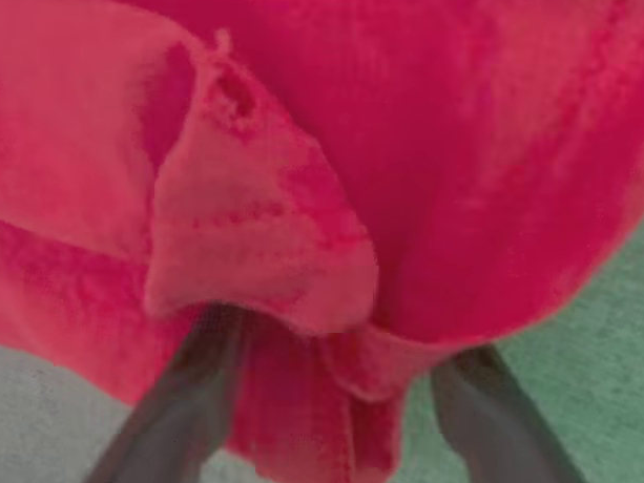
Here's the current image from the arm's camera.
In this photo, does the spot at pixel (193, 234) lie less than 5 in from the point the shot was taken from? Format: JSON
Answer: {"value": true}
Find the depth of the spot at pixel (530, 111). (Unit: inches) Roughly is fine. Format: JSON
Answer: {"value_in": 3}
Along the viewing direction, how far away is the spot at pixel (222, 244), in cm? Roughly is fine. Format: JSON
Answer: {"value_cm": 9}
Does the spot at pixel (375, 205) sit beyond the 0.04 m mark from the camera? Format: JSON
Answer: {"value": true}
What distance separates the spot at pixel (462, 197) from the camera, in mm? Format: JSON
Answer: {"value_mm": 86}
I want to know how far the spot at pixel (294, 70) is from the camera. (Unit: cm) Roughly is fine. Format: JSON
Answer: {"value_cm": 9}
